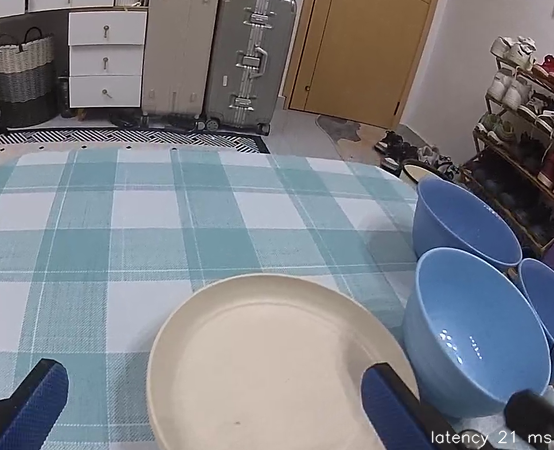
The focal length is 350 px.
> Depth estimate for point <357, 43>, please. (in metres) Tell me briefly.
Point <357, 43> lies at roughly 2.15 m from the camera.
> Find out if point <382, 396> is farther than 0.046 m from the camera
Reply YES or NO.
YES.
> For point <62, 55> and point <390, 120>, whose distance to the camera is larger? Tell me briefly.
When point <62, 55> and point <390, 120> are compared by camera distance, the farther is point <390, 120>.
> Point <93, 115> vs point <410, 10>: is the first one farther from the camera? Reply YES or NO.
NO.
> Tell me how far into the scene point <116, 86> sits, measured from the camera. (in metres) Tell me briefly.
The range from the camera to point <116, 86> is 1.47 m.
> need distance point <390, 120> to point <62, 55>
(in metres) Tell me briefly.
Straight-line distance, point <390, 120> to point <62, 55>: 2.32 m.
